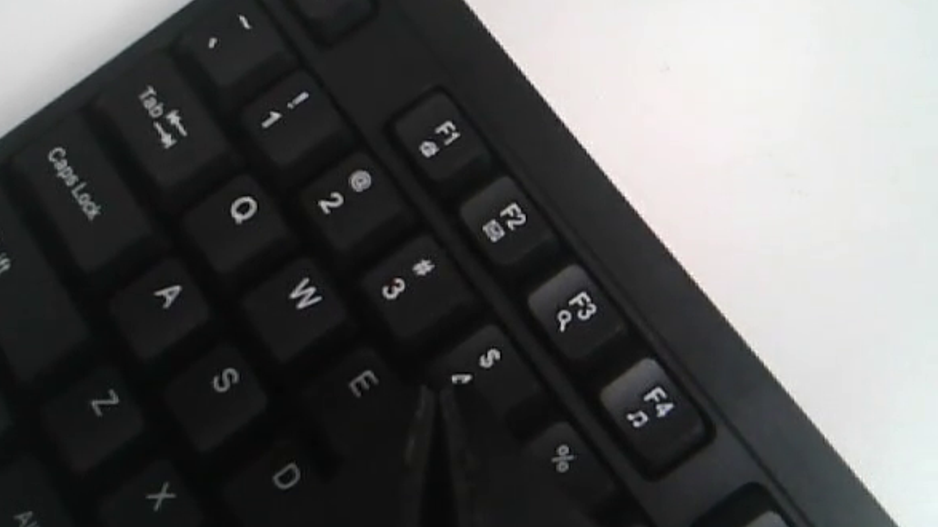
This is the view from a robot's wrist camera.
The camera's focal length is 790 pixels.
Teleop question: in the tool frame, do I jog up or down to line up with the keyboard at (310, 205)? up
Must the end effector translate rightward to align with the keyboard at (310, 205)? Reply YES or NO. NO
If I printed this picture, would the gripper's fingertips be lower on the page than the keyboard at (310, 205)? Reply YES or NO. YES
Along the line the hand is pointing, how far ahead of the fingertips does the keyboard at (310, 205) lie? about 3.3 centimetres
